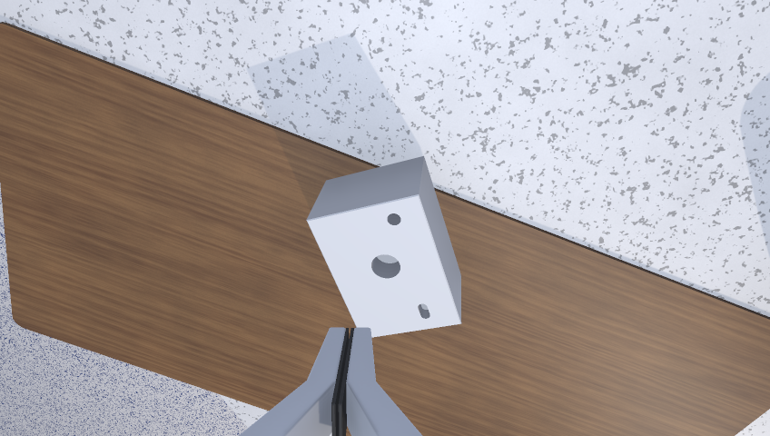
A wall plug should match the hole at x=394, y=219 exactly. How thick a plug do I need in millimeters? 6 millimetres
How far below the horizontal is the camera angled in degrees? 58 degrees
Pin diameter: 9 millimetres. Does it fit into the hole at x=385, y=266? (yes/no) yes
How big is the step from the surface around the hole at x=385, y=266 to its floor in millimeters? 12 millimetres
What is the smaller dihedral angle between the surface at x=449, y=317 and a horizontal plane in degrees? 0 degrees
